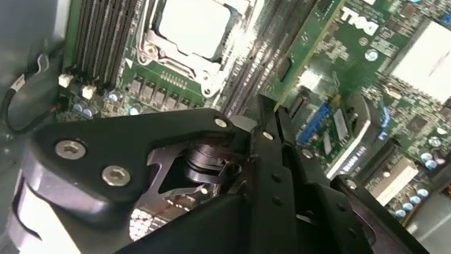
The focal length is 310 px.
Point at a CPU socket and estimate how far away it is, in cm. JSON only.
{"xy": [203, 7], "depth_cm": 21.1}
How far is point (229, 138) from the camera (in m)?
0.122
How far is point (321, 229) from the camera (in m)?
0.091
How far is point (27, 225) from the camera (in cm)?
7.6
